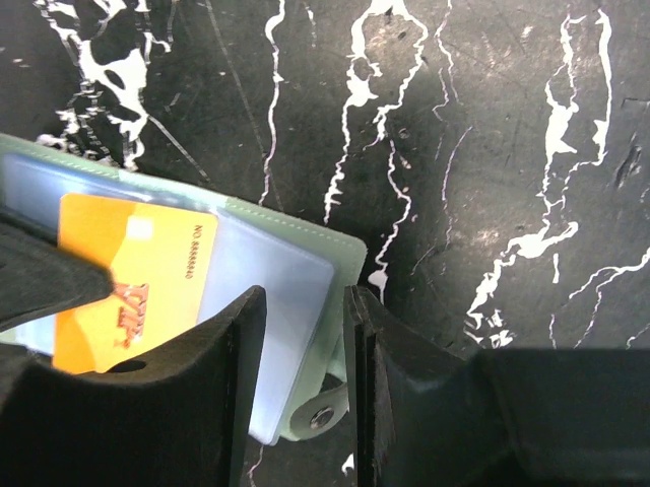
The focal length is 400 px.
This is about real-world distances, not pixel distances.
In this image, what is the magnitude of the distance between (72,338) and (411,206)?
0.474 ft

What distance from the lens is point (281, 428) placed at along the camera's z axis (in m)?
0.17

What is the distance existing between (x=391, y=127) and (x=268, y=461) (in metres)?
0.17

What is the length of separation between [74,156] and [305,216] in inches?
3.85

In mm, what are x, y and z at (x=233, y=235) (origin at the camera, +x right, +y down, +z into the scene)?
(-36, -5, 157)

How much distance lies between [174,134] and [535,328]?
15.7 centimetres

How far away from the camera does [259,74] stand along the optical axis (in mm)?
139

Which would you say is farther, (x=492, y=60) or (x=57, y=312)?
(x=57, y=312)

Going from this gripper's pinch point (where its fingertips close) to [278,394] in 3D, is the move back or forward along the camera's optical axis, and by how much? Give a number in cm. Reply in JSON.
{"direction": "forward", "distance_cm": 2.1}

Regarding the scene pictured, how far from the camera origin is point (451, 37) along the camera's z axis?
0.12 m

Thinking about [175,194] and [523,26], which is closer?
[523,26]

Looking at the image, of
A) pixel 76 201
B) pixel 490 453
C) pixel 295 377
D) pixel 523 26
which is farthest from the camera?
pixel 295 377

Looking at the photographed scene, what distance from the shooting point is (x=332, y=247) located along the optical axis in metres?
0.15

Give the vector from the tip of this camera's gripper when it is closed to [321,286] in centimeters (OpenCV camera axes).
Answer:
(0.6, -0.1, 0.7)

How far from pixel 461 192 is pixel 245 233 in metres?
0.08

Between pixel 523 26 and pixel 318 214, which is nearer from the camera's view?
pixel 523 26

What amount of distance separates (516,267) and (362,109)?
0.259 ft

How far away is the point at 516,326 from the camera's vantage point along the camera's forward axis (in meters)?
0.15

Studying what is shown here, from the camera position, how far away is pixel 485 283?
0.15 metres

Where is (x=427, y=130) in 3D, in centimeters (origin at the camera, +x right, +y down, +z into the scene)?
(3.4, -3.9, 13.5)

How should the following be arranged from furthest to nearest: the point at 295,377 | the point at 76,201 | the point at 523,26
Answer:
the point at 295,377, the point at 76,201, the point at 523,26

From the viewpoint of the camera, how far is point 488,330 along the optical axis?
0.15 meters

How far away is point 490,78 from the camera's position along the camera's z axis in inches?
4.94

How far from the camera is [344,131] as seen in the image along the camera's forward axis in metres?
0.14

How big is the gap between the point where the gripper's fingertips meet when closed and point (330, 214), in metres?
0.03

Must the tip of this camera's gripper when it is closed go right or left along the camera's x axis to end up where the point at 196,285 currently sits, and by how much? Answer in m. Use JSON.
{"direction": "left", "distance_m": 0.045}

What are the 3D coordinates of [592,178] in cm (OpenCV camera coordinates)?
(8.7, -2.3, 12.9)
